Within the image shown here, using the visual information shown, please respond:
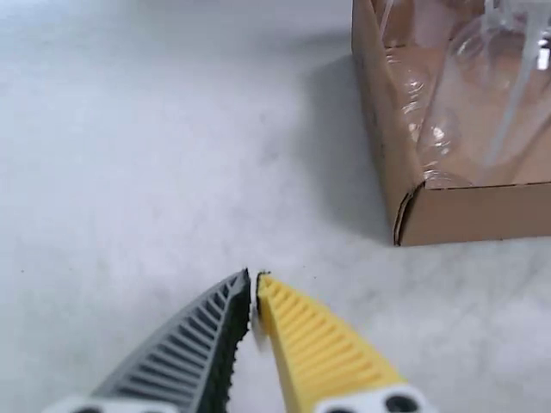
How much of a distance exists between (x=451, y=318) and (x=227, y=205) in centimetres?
13.0

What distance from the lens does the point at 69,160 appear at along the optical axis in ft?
0.859

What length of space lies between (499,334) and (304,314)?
0.365 ft

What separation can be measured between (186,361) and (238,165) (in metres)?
0.164

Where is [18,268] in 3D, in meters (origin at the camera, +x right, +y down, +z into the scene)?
(-0.145, 0.035, 0.219)

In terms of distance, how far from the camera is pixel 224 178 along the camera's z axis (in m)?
0.238

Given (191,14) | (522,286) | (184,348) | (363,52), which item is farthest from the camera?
(191,14)

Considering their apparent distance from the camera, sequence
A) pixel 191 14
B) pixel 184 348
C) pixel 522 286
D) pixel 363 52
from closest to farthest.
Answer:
pixel 184 348, pixel 522 286, pixel 363 52, pixel 191 14

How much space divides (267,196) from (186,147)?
0.229 ft

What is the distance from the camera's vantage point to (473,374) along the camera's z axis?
16.5 cm

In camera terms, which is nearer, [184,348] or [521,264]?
[184,348]

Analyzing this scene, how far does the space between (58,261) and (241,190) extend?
0.361 feet

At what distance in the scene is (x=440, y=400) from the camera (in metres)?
0.161

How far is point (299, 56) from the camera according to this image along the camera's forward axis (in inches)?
11.48

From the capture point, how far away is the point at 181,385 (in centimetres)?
8.4

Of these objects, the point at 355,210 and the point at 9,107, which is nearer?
the point at 355,210

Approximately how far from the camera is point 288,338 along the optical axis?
10.2 centimetres

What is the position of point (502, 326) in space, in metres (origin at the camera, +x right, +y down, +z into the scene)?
(0.100, 0.053, 0.173)

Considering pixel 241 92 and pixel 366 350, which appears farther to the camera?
pixel 241 92

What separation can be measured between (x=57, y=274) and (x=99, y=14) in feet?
0.860

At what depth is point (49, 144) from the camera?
27.3cm

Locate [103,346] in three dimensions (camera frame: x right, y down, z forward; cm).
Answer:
(-8.5, 6.8, 19.1)

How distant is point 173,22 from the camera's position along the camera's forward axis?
0.339m
